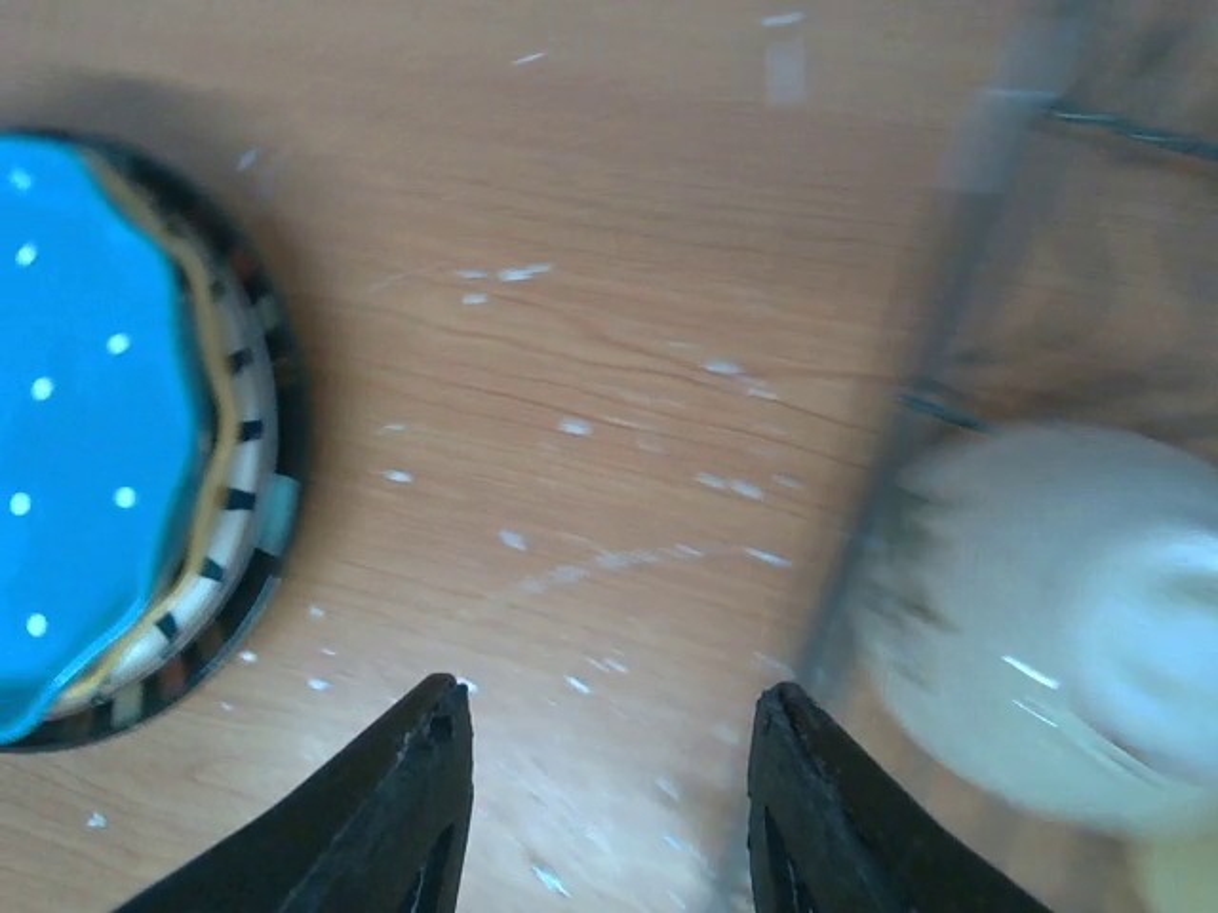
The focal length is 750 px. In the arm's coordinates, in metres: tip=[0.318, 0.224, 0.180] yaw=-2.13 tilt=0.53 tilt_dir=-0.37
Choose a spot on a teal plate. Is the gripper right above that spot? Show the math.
Teal plate: at (103, 388)
Where the gripper would land: (675, 563)
Gap right in the picture ≈ -0.175 m
Gap up in the picture ≈ 0.059 m
Picture right, in the arm's axes = (cos(yaw), sin(yaw)) = (cos(-2.13), sin(-2.13)) = (-0.531, -0.848)
Picture up, in the arm's axes = (-sin(yaw), cos(yaw)) = (0.848, -0.531)
Move = gap right × picture right + gap up × picture up = -0.175 × (-0.531, -0.848) + 0.059 × (0.848, -0.531) = (0.143, 0.117) m
New position = tip + move = (0.318, 0.224) + (0.143, 0.117) = (0.461, 0.341) m
Distance to move = √(0.143² + 0.117²) = 0.185 m
Lined up (within 0.02 m)? 0.185 ≥ 0.02, so no
